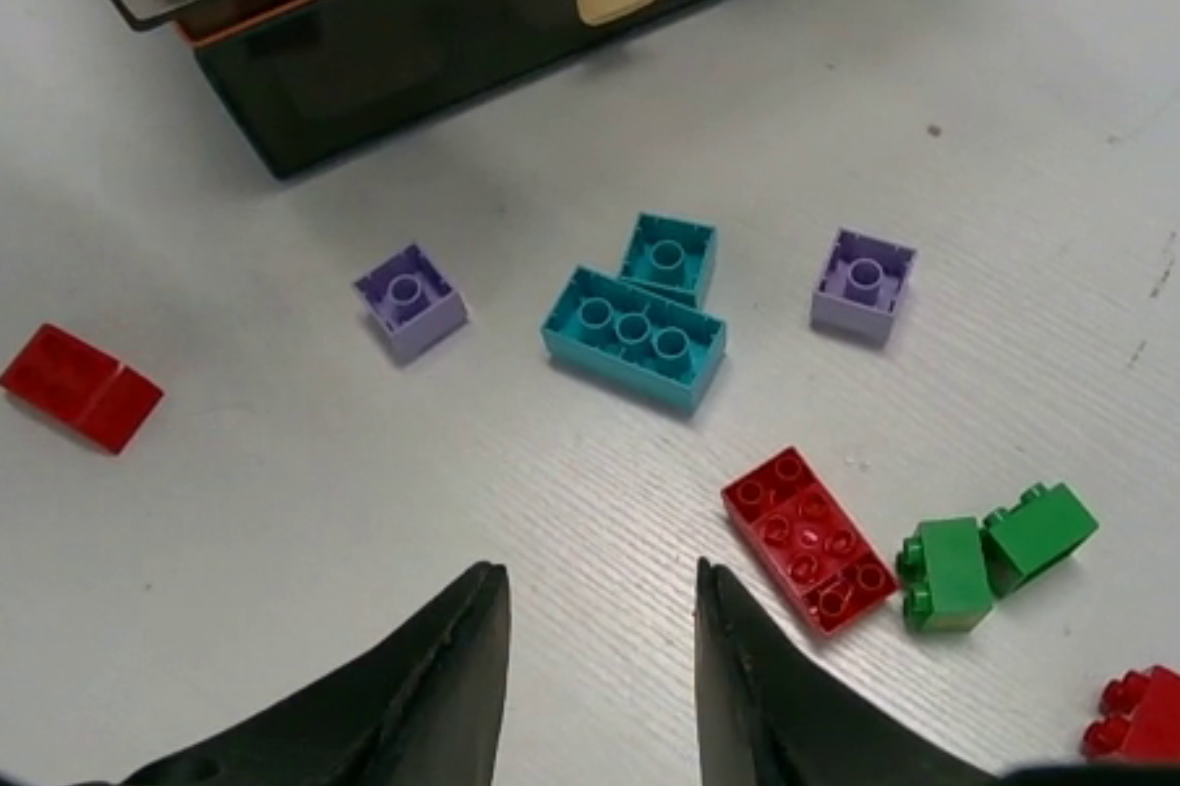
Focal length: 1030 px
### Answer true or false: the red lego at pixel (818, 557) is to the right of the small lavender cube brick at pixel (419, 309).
true

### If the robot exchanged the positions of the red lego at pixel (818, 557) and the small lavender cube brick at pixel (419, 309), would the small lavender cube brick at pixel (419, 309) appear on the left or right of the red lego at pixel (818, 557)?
right

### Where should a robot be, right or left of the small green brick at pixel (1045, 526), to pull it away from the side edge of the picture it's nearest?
left

